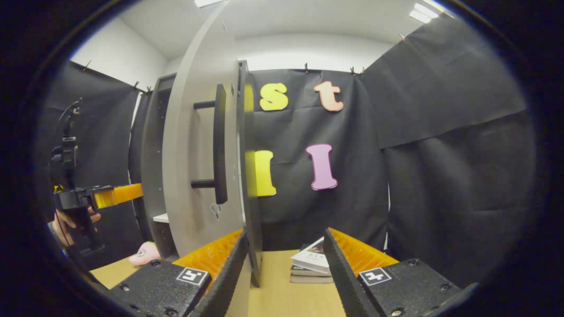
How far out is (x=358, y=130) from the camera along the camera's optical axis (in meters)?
0.997

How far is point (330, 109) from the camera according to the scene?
1033mm

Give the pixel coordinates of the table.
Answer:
(283, 300)

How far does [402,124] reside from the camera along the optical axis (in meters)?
0.771

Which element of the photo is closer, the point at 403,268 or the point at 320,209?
the point at 403,268

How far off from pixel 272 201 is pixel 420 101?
1.131 m

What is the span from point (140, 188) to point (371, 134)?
138.9 cm

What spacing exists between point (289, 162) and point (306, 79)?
70.0cm

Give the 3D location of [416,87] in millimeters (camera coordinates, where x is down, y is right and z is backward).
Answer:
(-512, 817, -704)

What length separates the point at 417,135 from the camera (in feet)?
2.416

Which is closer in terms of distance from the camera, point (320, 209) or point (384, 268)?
point (384, 268)

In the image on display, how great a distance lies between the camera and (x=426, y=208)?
0.691 meters

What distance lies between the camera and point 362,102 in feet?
3.329

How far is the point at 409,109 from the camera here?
2.492ft

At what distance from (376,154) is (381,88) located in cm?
49.7

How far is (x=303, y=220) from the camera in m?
0.896

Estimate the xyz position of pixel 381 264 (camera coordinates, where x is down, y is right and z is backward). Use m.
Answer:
(0.075, 0.063, -0.073)

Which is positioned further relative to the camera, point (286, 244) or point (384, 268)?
point (286, 244)
